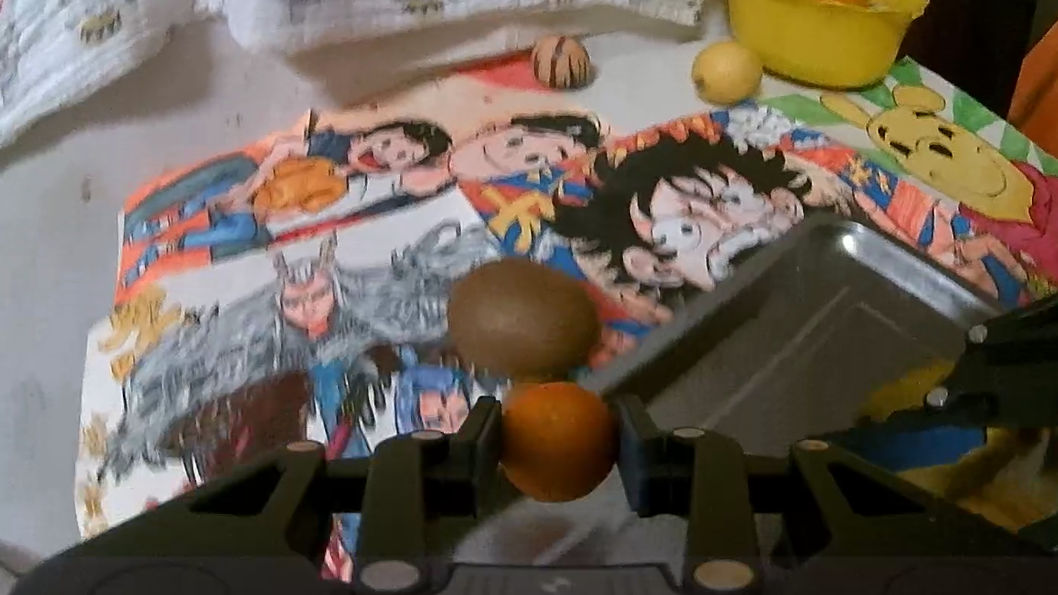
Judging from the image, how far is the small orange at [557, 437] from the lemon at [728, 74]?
37.5 cm
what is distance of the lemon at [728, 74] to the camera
42.8 cm
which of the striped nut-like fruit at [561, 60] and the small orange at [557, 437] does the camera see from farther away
the striped nut-like fruit
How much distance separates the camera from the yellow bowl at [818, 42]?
43.6 cm
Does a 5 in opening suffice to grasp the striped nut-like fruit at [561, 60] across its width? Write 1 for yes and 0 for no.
1
